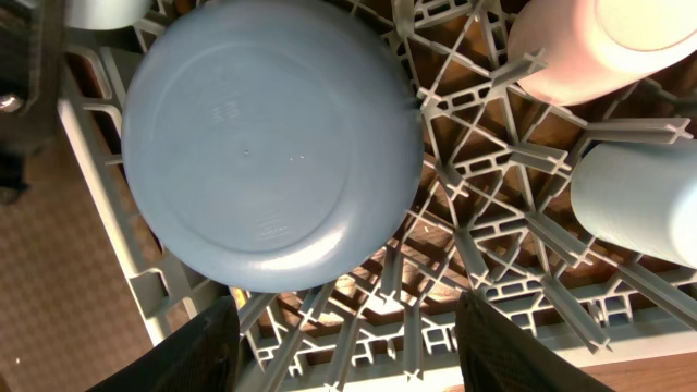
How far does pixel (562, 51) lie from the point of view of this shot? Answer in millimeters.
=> Looks like 169 mm.
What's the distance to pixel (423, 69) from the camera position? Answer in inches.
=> Roughly 10.3 in from the viewpoint.
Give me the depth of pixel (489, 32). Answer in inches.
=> 9.5 in.
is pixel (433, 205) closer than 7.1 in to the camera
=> No
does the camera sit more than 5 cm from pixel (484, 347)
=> Yes
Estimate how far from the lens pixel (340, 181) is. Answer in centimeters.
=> Pixel (340, 181) sits about 19.3 cm away.
